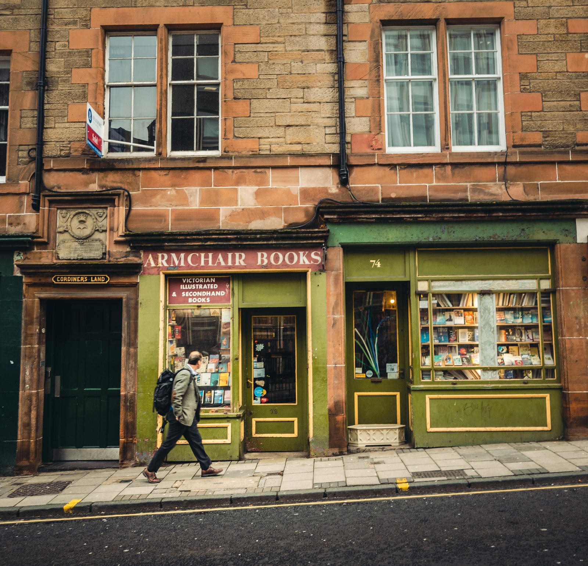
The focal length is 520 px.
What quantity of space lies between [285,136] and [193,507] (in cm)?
607

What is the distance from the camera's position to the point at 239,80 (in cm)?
912

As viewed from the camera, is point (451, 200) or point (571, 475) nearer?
point (571, 475)

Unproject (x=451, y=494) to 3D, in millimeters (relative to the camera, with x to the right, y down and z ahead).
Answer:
(1939, 2610, 6359)

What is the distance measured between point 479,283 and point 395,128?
10.3 ft

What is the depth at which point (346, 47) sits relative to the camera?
9.12 metres

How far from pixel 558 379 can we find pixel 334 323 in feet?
12.8

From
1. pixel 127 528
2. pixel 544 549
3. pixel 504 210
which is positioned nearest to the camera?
pixel 544 549

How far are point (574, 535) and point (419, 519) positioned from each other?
1.47 meters

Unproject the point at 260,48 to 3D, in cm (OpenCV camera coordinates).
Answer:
(-60, -417, 916)

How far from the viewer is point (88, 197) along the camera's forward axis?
8930 mm

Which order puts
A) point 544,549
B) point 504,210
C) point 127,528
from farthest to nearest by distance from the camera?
point 504,210, point 127,528, point 544,549

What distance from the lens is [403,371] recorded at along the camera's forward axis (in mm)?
9188

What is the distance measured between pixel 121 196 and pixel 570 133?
7.87 m

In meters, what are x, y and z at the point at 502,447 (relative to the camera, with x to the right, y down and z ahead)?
(3.31, 2.61, 8.16)

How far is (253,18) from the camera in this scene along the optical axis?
30.2 ft

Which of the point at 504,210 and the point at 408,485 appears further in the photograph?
the point at 504,210

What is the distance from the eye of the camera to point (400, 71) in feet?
30.9

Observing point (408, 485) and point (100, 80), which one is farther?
point (100, 80)

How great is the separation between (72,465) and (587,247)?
950 cm

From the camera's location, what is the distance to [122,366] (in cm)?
865

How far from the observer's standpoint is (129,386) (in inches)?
340

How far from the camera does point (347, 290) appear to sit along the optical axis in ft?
30.5
